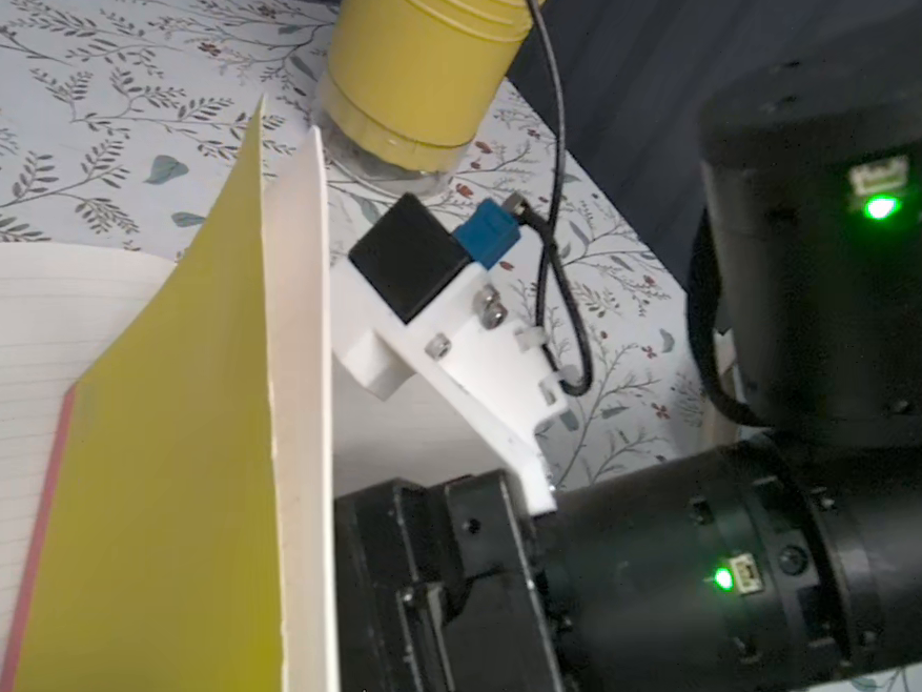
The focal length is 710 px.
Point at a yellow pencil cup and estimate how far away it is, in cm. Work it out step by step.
Position in the image: (431, 31)
Edges: (340, 10), (512, 58)
Span in the image = √((512 − 340)² + (58 − 10)²) = 179 px
Physical span ≈ 10.8 cm
Distance = focal length × physical span ÷ span in the image = 710 × 10.8 ÷ 179 = 42.8 cm
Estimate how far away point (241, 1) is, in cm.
55.3
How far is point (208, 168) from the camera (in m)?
0.422
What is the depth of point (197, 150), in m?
0.429
